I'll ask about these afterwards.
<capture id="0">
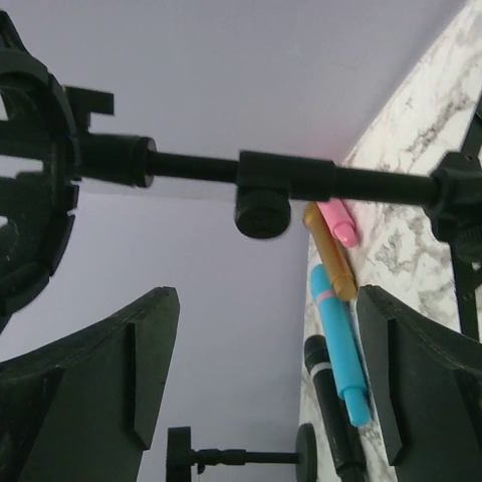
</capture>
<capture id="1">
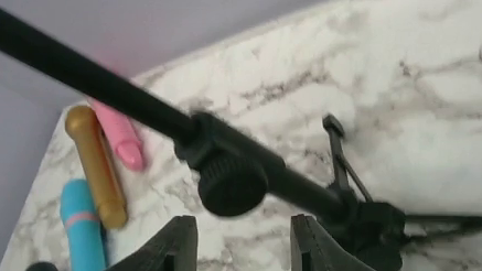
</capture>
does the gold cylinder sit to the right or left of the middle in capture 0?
Right.
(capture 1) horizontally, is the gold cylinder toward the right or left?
Left.
